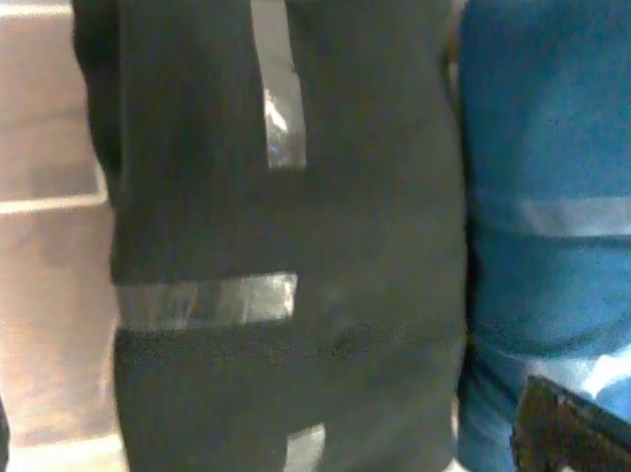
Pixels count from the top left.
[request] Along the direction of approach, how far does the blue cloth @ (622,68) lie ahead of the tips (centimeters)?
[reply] 9.8 centimeters
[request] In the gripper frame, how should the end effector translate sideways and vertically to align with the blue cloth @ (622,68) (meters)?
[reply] right 0.113 meters, up 0.044 meters
